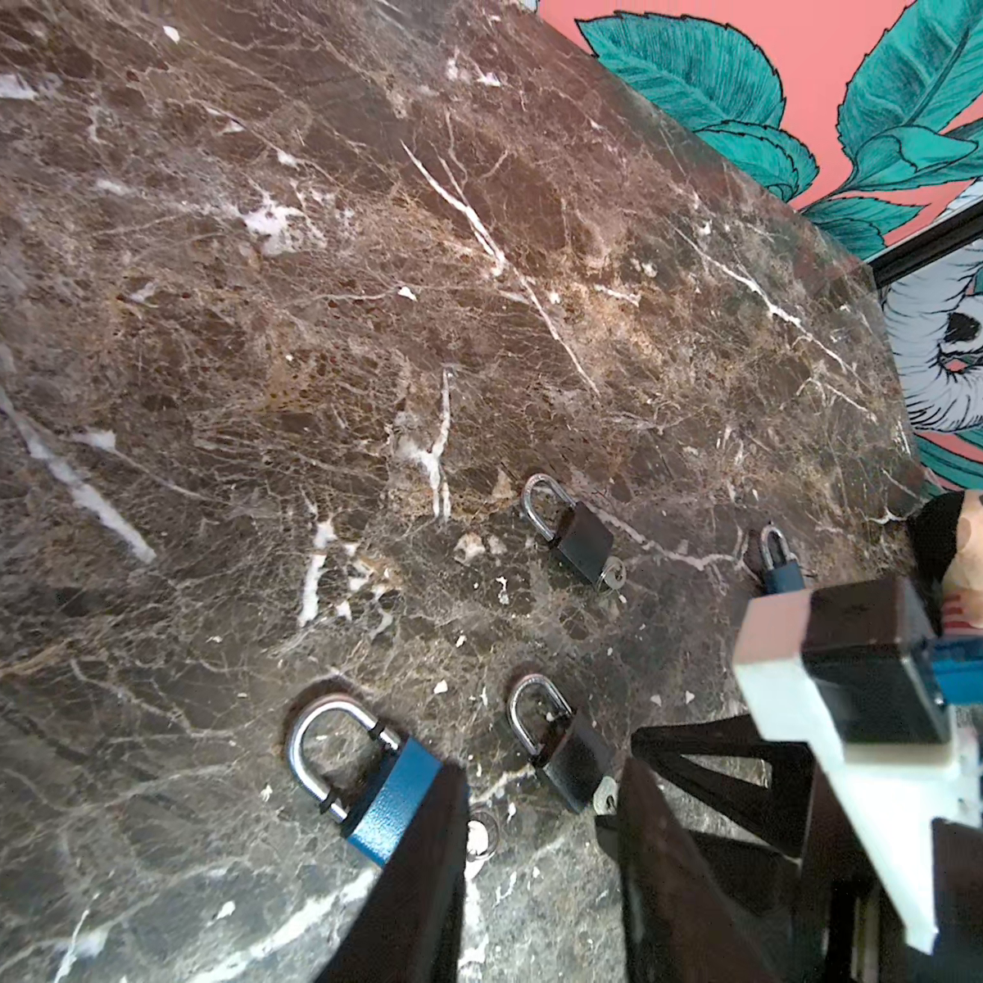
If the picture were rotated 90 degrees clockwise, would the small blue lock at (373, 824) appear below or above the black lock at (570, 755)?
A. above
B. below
A. above
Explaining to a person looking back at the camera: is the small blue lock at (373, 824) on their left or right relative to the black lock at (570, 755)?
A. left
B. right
B. right
